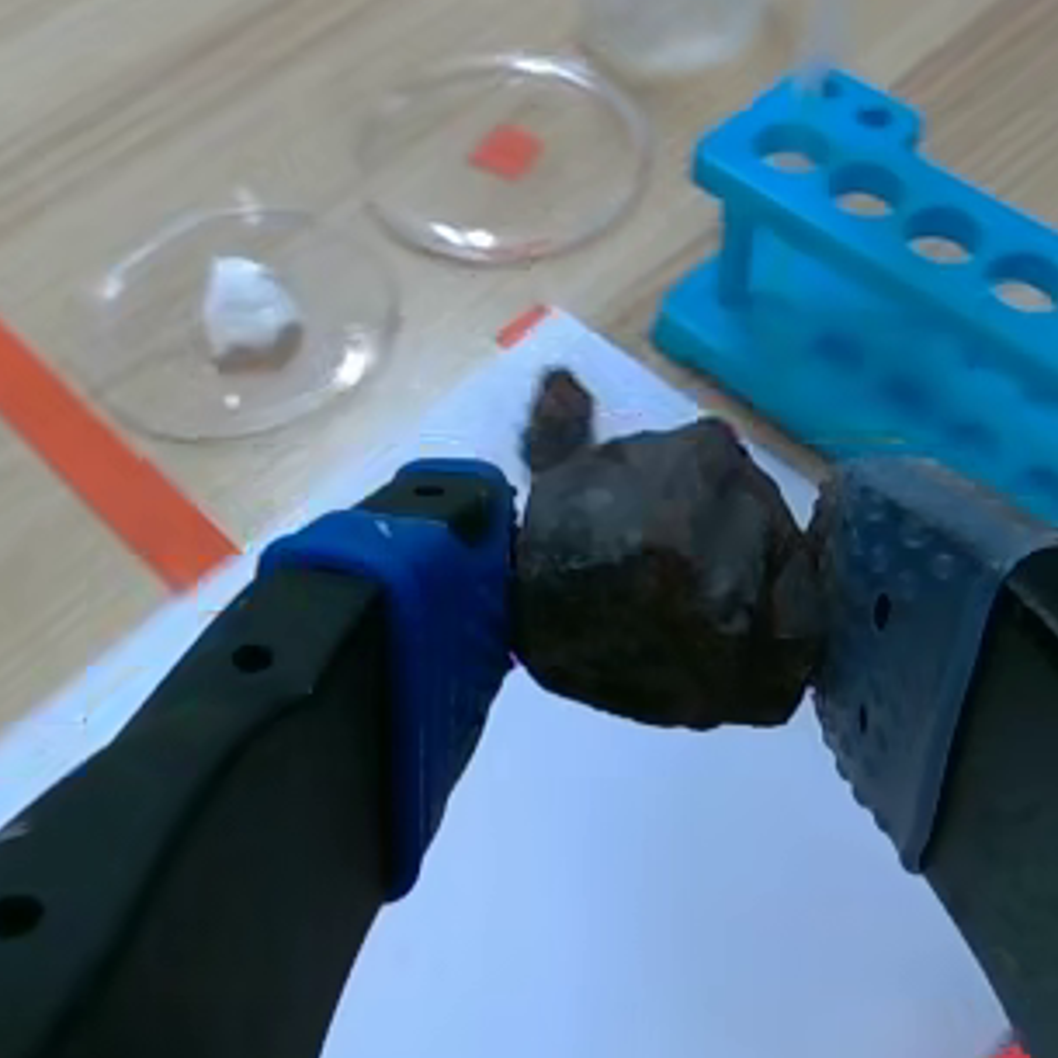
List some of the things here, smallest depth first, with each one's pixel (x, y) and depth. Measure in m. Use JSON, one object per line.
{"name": "white rock", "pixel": [248, 317], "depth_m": 0.383}
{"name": "petri dish", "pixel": [137, 345], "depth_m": 0.396}
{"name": "petri dish", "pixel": [480, 157], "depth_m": 0.435}
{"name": "red plastic object", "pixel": [511, 150], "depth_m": 0.436}

